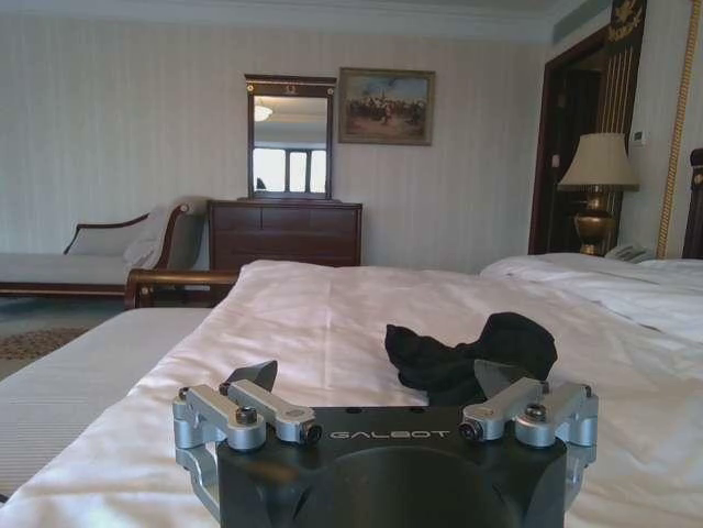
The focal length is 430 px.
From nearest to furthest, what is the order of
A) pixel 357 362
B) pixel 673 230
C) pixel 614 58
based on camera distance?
pixel 357 362 → pixel 673 230 → pixel 614 58

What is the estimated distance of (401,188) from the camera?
3.771 meters

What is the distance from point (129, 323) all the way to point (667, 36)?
3022 millimetres

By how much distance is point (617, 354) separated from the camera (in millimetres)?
829

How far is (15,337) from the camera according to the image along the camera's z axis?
8.768 ft

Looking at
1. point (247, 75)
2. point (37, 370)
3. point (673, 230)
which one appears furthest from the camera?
point (247, 75)

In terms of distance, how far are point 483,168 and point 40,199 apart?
3774 mm

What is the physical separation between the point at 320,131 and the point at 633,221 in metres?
2.377

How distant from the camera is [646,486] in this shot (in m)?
0.446

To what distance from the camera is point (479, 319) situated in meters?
1.031

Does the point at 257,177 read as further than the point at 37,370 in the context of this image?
Yes

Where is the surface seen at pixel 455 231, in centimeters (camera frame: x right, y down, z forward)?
(90.7, -34.7, 386.1)

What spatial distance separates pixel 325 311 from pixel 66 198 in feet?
11.589

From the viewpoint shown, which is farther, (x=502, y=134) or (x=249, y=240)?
(x=502, y=134)

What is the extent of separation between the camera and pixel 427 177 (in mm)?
3774

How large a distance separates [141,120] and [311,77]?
56.85 inches

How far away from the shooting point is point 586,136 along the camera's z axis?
8.290ft

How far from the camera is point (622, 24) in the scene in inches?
104.98

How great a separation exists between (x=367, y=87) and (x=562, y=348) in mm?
3249

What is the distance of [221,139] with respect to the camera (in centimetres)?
359.9

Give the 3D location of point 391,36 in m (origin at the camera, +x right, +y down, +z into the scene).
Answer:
(0.316, -1.940, 3.572)

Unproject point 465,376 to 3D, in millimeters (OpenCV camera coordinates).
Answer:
(152, 145, 589)

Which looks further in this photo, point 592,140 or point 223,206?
point 223,206
